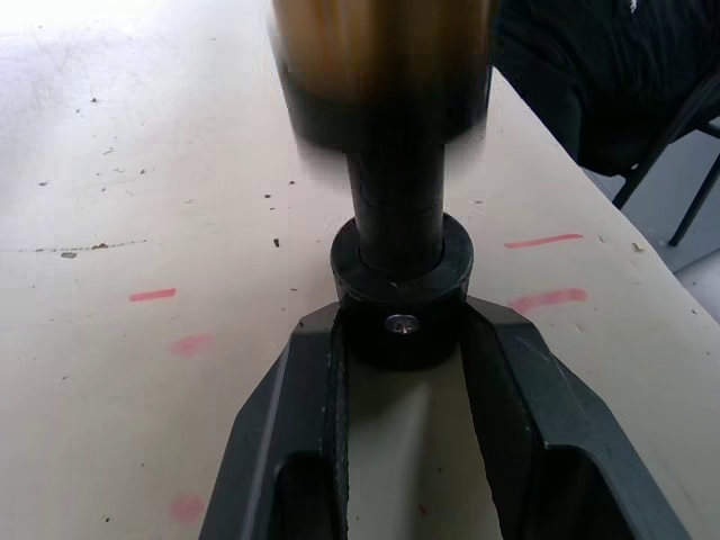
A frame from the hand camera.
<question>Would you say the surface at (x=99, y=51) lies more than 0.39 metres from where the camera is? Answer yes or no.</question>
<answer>no</answer>
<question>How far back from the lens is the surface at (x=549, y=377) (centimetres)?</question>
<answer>6.5</answer>
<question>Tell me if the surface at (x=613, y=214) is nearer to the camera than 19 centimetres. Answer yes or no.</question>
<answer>yes</answer>
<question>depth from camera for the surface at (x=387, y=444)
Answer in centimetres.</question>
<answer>8.9</answer>
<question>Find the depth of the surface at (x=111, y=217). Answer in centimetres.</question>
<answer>13.8</answer>
